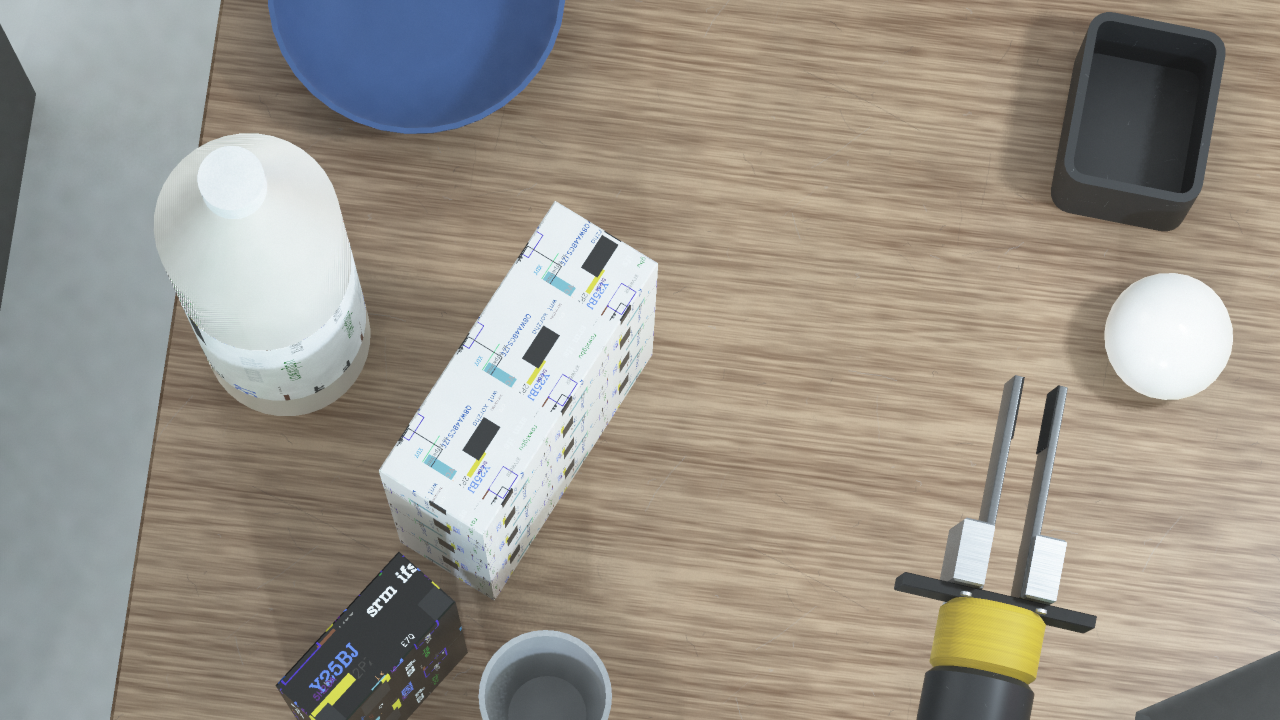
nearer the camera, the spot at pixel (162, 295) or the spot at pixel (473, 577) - The spot at pixel (473, 577)
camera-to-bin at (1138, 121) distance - 7 ft
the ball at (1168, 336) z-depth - 6 ft
